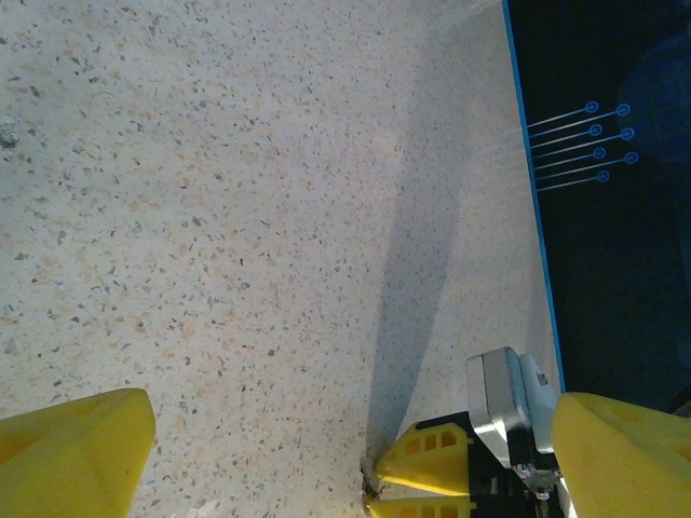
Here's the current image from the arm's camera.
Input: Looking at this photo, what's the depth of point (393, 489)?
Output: around 27.1 cm
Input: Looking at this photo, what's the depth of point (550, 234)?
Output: around 68.5 cm
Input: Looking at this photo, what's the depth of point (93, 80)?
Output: around 16.2 cm
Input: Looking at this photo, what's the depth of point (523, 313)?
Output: around 53.2 cm
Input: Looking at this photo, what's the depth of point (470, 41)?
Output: around 51.2 cm
